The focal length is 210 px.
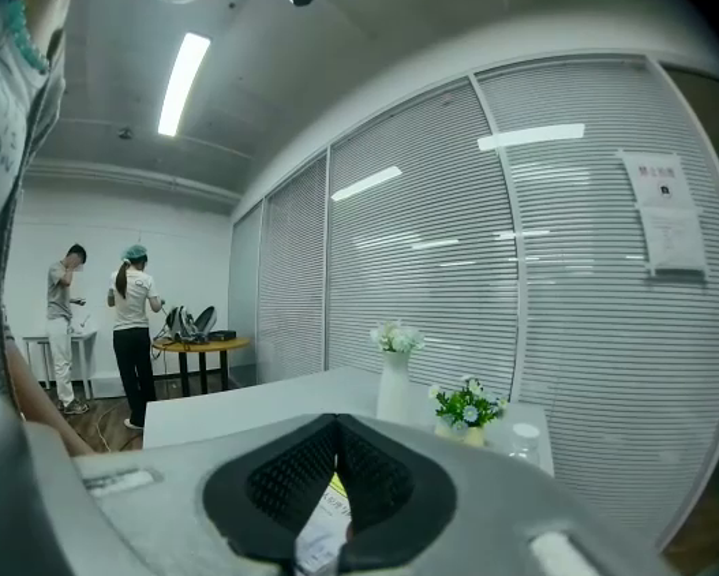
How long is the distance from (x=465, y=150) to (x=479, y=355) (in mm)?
984

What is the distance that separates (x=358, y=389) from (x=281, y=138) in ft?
9.331

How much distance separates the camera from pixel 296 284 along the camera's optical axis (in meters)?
1.653

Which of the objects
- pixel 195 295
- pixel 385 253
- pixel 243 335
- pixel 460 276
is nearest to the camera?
pixel 460 276

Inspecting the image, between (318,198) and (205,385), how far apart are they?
7.730 feet

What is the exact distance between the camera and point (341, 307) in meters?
1.318

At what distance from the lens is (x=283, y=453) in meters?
0.056

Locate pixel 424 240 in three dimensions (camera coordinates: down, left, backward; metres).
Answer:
(-0.238, -0.328, -1.016)

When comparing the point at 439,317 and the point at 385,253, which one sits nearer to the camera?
the point at 439,317

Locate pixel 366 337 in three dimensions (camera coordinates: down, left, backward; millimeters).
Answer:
(288, -42, -1170)

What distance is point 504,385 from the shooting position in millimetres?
706

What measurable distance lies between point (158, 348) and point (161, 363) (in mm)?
1495

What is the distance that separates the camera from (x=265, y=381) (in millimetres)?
1889

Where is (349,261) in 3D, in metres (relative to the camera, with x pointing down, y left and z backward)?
(-0.171, 0.060, -1.314)

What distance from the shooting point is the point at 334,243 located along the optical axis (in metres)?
1.421

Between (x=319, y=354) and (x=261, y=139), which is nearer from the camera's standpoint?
(x=319, y=354)

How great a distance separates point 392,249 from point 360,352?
62.5 cm

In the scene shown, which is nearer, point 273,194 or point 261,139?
point 273,194

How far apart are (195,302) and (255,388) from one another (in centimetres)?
267.3

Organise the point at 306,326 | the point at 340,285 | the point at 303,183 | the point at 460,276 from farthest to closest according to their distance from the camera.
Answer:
the point at 303,183 > the point at 306,326 > the point at 340,285 > the point at 460,276

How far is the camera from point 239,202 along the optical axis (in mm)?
2883

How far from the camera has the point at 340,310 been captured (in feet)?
4.332

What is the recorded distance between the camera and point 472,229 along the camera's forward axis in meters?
0.876
